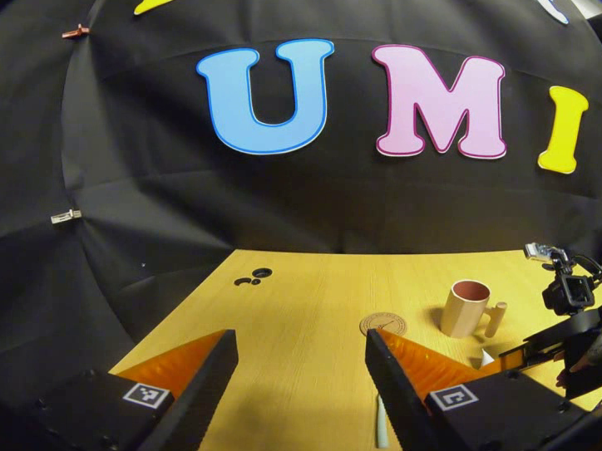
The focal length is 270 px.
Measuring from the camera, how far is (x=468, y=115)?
0.490 m

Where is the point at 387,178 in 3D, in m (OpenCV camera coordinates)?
(0.206, -0.128, 0.605)

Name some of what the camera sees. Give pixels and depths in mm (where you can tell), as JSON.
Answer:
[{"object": "coaster", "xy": [382, 323]}, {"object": "toothbrush", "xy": [382, 422]}, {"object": "cup", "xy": [467, 308], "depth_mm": 354}]

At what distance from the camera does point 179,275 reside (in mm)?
757

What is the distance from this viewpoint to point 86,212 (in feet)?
1.905

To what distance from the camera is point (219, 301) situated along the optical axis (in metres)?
0.563

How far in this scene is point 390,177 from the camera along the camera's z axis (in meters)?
0.602

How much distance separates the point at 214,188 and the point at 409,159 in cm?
50.4

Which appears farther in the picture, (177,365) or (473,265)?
(473,265)

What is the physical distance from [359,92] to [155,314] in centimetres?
91.9

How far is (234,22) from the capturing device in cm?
45.7

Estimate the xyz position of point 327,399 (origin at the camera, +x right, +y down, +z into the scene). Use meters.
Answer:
(0.037, 0.289, 0.310)

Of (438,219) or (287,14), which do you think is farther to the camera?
(438,219)

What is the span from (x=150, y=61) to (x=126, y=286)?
2.463ft

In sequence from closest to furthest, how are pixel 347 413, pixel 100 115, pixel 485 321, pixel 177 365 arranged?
1. pixel 177 365
2. pixel 347 413
3. pixel 485 321
4. pixel 100 115

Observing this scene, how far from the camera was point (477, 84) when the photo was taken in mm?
446

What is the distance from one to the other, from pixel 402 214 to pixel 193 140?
1.919 ft

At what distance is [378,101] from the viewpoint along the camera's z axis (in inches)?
20.42
